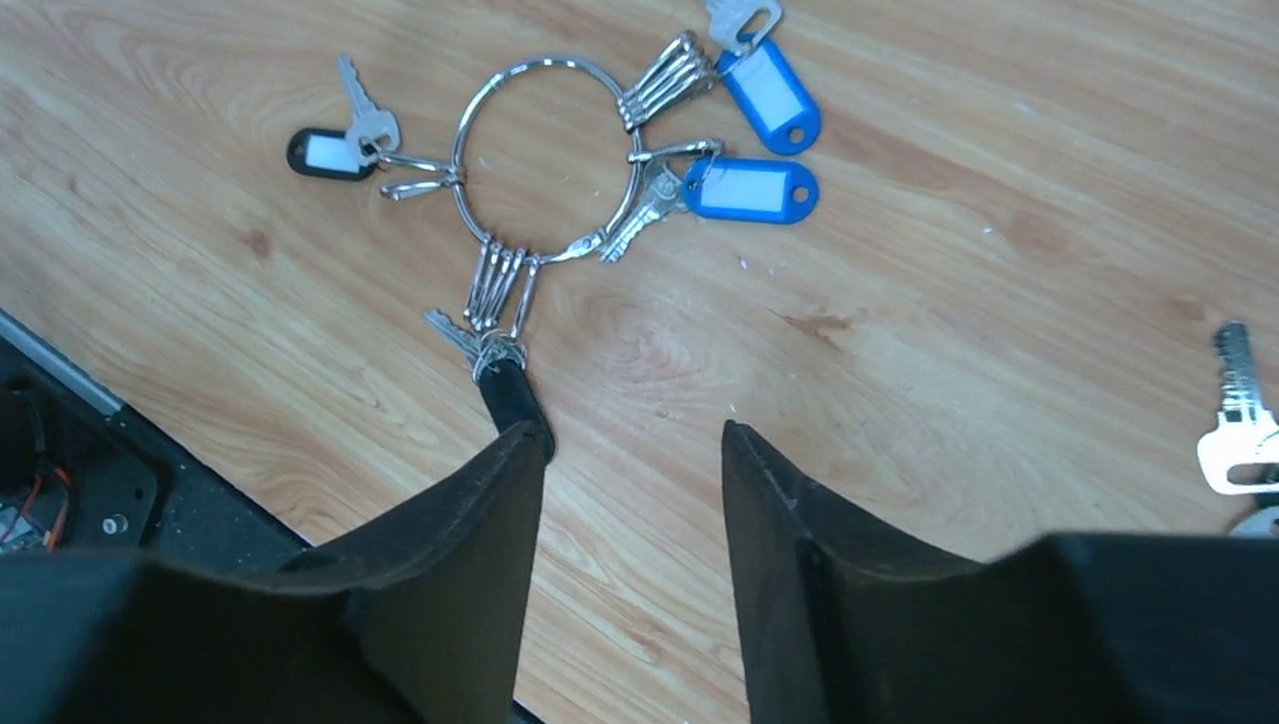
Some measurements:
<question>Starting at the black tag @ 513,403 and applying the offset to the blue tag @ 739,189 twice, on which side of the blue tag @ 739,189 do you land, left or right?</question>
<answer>Right</answer>
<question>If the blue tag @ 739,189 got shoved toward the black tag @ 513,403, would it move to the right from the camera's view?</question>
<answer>No</answer>
